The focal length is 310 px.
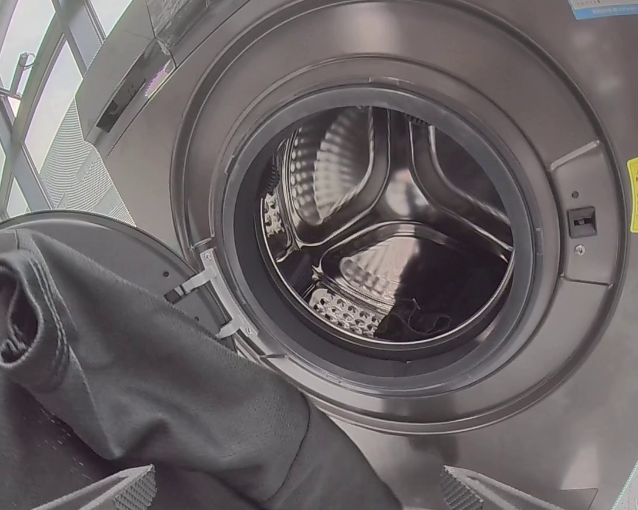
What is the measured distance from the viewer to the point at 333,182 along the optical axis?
582 mm

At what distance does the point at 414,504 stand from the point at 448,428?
0.770 ft

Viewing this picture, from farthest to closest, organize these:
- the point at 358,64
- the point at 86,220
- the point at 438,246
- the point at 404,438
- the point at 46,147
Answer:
the point at 46,147 > the point at 438,246 > the point at 404,438 > the point at 86,220 > the point at 358,64

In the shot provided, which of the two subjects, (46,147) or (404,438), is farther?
(46,147)

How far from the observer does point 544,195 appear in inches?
7.84

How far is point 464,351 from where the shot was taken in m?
0.292

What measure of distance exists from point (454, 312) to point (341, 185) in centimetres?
31.3

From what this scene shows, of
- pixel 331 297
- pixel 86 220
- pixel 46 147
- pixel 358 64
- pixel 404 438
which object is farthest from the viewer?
pixel 46 147

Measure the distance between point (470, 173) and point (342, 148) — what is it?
0.220m

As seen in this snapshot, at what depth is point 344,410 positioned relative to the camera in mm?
382

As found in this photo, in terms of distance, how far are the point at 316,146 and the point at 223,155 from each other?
30.7 centimetres

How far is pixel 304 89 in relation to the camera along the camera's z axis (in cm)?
24.3

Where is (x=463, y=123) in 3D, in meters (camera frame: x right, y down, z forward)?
(0.101, -0.095, 0.203)

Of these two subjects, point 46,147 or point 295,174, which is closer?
point 295,174

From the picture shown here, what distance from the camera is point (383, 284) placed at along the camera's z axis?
0.615 metres

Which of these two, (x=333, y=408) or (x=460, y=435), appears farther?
(x=333, y=408)

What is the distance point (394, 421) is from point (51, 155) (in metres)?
2.606

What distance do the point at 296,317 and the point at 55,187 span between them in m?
2.492

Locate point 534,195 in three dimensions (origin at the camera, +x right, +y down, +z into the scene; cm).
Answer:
(15.6, -4.8, 20.1)

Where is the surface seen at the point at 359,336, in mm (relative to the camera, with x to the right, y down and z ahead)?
(58, 113, 414)

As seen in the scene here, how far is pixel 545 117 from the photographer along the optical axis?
18.0cm

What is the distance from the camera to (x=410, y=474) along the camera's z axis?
37.0 centimetres

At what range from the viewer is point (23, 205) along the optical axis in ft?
7.034
